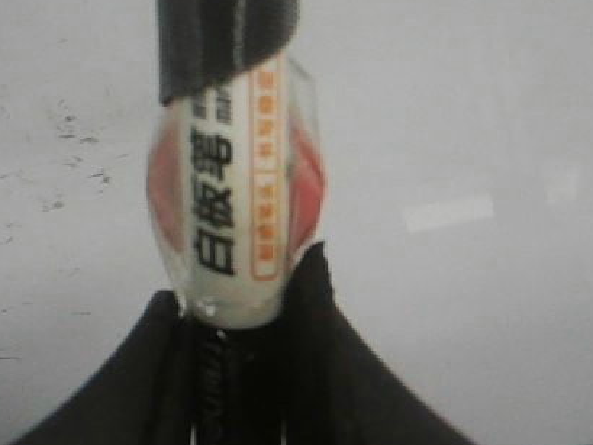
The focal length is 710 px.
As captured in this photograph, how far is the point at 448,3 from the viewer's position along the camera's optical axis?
262 millimetres

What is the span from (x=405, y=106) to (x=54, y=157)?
5.47 inches

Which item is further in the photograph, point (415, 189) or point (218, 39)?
point (415, 189)

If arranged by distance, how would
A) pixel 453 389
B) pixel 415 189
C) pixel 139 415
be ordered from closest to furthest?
pixel 139 415 → pixel 415 189 → pixel 453 389

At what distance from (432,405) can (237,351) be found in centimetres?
29.0

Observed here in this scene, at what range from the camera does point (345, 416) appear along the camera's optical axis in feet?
0.274

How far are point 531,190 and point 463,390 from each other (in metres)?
0.116

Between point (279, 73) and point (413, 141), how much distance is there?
0.674 feet

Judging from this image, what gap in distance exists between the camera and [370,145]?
0.290 m

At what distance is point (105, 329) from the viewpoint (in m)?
0.321

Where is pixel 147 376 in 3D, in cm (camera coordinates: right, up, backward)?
(-1.9, -2.0, -9.1)

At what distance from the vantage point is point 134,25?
24.6 centimetres

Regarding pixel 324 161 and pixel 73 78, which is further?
pixel 324 161

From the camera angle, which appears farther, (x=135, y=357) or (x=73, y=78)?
(x=73, y=78)

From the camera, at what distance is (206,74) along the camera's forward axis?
0.090 meters

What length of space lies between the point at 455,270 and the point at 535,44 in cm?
10.7

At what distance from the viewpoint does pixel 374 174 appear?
298mm

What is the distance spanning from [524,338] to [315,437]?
0.287 m

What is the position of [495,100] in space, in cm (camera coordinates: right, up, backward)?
(7.9, 4.9, -28.8)

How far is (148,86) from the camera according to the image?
0.851 ft

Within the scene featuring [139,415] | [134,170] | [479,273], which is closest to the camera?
[139,415]

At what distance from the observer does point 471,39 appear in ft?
0.891

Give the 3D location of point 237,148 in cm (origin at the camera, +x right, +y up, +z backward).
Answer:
(-0.8, 1.0, -9.4)
